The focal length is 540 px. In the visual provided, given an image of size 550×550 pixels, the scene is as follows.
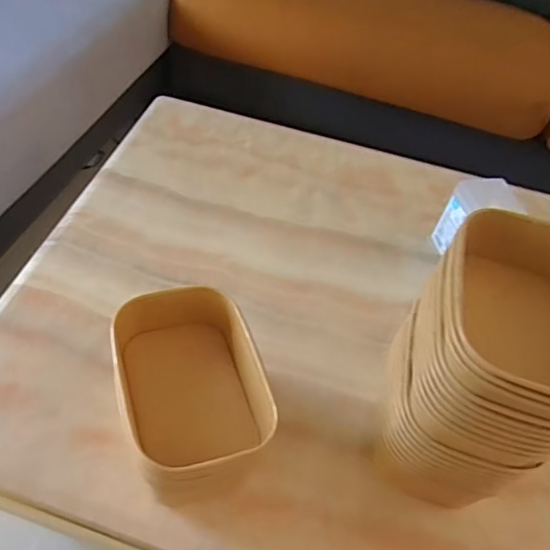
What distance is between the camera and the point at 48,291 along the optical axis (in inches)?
23.37

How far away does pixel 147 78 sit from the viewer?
1409mm

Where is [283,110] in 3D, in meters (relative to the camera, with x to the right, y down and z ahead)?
(0.019, -0.465, 1.522)

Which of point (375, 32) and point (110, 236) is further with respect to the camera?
point (375, 32)

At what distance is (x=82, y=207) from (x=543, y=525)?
62.1 centimetres

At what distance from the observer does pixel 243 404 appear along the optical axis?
19.04 inches

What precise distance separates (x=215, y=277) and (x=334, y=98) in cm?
103.0

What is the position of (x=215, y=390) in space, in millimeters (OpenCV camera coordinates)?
(-56, 106, 493)

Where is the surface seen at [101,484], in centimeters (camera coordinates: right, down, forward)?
(-16.1, 19.4, 48.4)

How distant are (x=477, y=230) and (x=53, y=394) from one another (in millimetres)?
430

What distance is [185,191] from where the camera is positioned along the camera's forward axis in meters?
0.749

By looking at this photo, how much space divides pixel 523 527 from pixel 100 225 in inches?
22.10

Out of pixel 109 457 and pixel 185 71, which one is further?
pixel 185 71

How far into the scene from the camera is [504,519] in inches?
20.67

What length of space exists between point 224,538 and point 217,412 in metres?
0.107

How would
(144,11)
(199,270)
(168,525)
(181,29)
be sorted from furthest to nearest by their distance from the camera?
(181,29) → (144,11) → (199,270) → (168,525)

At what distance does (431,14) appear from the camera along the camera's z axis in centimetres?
135.4

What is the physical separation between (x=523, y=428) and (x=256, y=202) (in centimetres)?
46.9

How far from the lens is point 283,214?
0.753m

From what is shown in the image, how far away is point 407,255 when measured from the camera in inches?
28.23

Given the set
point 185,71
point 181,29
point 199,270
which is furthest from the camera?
point 185,71

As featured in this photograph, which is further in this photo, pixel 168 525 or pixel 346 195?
pixel 346 195

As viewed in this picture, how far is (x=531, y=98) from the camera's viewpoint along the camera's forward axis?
130.0cm
